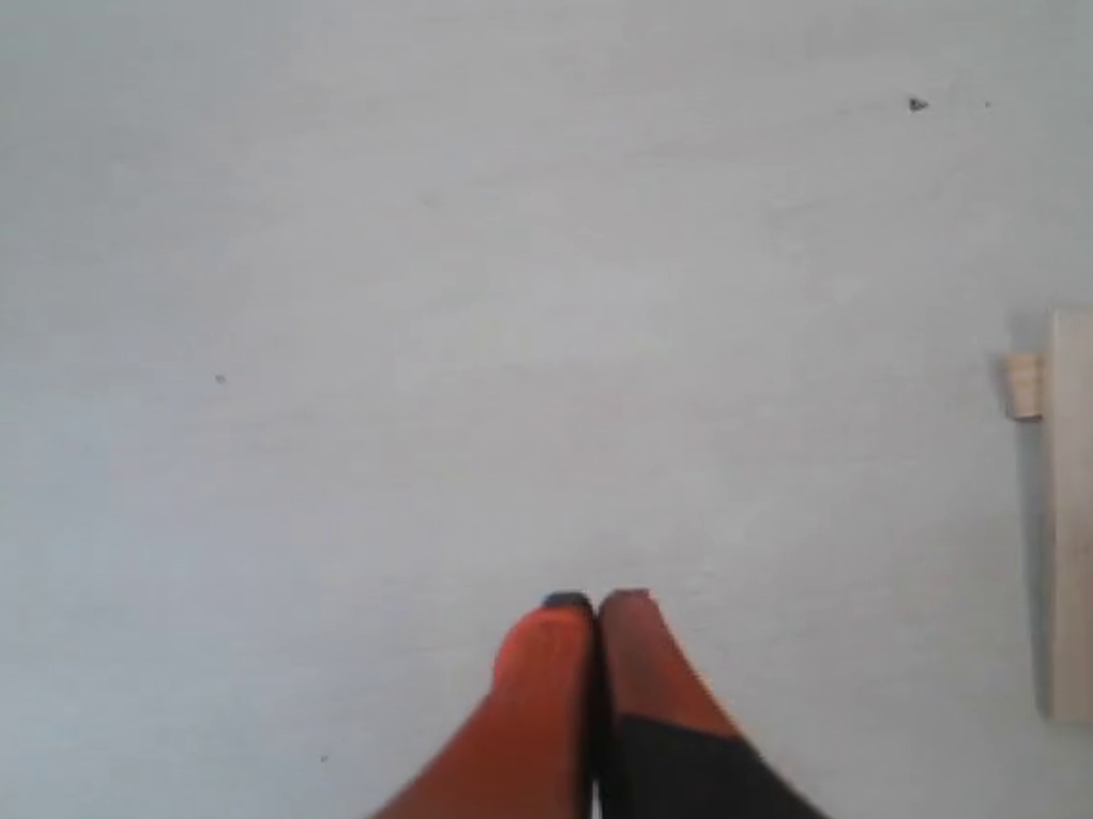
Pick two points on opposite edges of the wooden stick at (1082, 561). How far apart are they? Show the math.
True size ≈ 10.8 cm
Edges: (1082, 312), (1082, 721)
Apparent size = 721 − 312 = 409 px
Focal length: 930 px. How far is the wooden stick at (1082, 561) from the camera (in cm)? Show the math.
Depth = focal length × true size / apparent size = 930 × 10.8 / 409 = 24.6 cm
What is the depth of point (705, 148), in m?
0.276
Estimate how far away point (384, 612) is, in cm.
25.3
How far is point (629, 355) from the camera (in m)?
0.265
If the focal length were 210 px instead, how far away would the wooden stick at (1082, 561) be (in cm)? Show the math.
Depth = focal length × true size / apparent size = 210 × 10.8 / 409 = 5.5 cm
